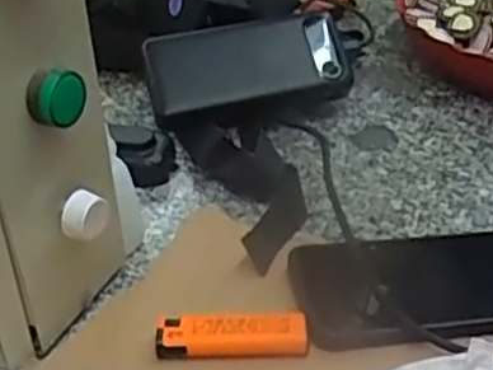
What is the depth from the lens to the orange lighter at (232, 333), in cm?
43.4
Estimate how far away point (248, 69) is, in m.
0.616
